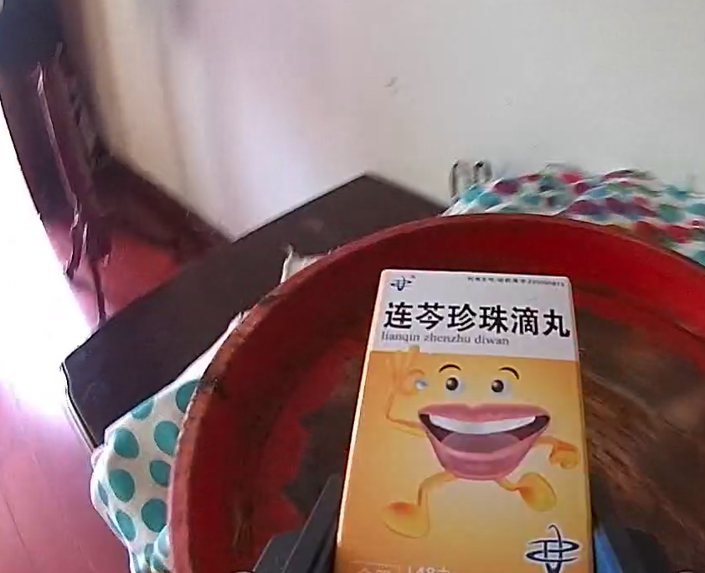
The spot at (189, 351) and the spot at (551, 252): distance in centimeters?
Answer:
33.9 cm.
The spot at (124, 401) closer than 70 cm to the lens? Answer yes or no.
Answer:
Yes.
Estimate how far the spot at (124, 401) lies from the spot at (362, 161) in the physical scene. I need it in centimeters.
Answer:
48.5 cm.
